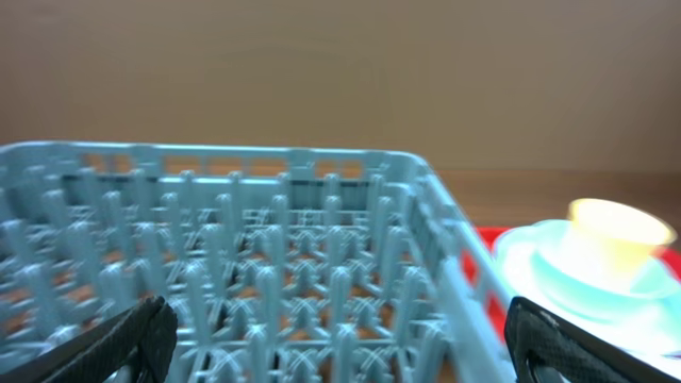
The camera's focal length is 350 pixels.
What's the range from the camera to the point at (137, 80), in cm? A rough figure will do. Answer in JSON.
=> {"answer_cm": 53}
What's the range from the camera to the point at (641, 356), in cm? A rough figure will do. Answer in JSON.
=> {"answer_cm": 28}
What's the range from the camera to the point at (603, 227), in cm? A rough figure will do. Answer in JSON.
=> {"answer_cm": 32}
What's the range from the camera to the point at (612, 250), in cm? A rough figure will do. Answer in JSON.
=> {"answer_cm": 31}
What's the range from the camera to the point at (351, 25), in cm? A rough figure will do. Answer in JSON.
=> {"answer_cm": 51}
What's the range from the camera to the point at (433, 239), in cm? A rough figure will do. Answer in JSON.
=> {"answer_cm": 35}
